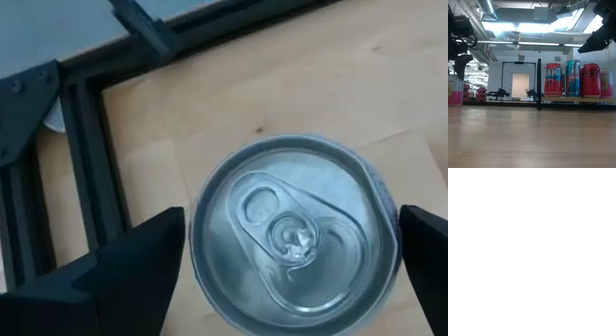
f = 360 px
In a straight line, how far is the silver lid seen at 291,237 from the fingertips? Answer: 1.1 cm
